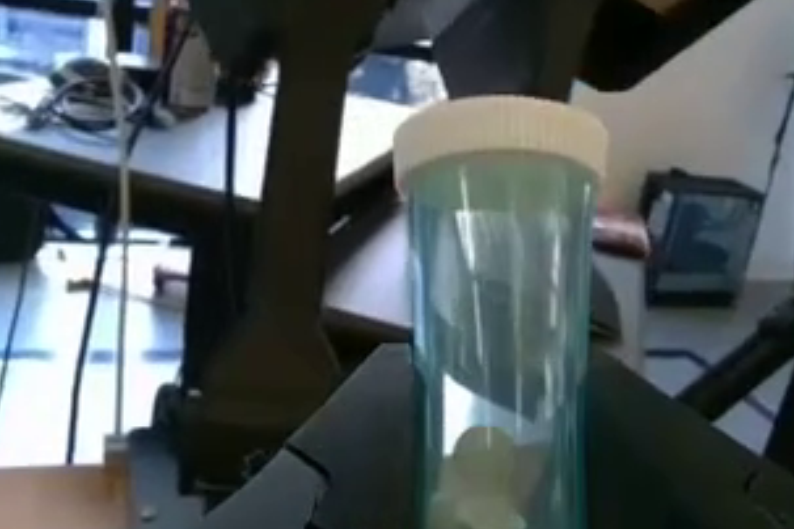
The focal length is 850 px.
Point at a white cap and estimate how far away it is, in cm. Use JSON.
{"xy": [475, 124], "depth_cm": 10.4}
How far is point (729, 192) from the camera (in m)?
2.40
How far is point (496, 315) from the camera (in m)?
0.10
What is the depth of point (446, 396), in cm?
9.9
